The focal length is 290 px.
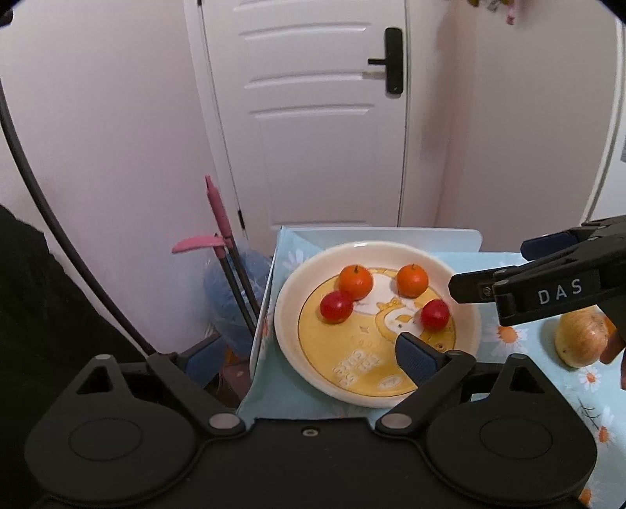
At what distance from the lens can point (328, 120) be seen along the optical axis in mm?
1046

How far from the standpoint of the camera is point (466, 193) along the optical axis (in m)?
0.945

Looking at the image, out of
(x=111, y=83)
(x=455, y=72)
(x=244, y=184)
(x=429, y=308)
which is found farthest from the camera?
(x=244, y=184)

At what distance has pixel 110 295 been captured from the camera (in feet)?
1.923

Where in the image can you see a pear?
(579,339)

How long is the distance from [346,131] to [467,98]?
0.503 m

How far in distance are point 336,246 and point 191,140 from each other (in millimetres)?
917

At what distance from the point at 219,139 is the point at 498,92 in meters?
1.060

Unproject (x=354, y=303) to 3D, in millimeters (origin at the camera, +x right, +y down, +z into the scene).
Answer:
(47, 36, 312)

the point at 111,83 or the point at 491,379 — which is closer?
the point at 491,379

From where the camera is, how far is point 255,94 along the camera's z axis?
980 millimetres

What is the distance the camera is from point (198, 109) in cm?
98.2

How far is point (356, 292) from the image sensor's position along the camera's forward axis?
30.3 centimetres

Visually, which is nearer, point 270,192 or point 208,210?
point 208,210

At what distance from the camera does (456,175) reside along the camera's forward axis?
101.6 cm

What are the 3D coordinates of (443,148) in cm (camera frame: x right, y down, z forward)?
(56.0, -51.9, 107.1)

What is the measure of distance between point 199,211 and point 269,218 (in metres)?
0.391

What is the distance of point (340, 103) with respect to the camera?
99.2cm
